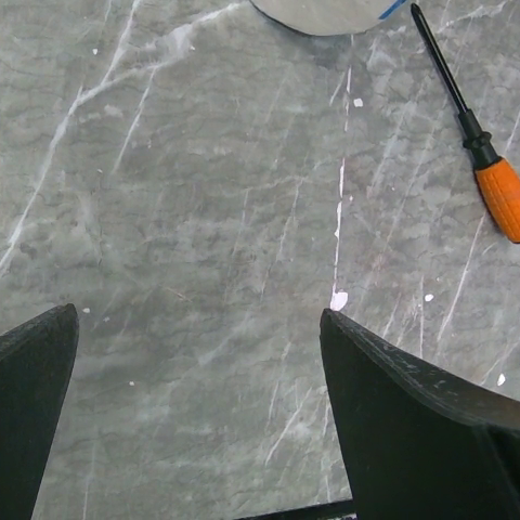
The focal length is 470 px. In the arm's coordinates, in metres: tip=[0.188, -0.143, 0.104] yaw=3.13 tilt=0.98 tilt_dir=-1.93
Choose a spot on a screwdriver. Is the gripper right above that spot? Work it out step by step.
Screwdriver: at (509, 203)
Spot straight below the gripper: (116, 298)
Gap right in the image ≈ 0.272 m
Gap up in the image ≈ 0.065 m
Image right, in the arm's axes = (cos(yaw), sin(yaw)) = (cos(3.13), sin(3.13)) = (-1.000, 0.012)
Image up, in the arm's axes = (-sin(yaw), cos(yaw)) = (-0.012, -1.000)
Move = gap right × image right + gap up × image up = 0.272 × (-1.000, 0.012) + 0.065 × (-0.012, -1.000) = (-0.273, -0.062) m
New position = tip + move = (0.188, -0.143) + (-0.273, -0.062) = (-0.085, -0.205) m
Distance to move = √((-0.273)² + (-0.062)²) = 0.280 m
Lined up (within 0.02 m)? 0.280 ≥ 0.02, so no
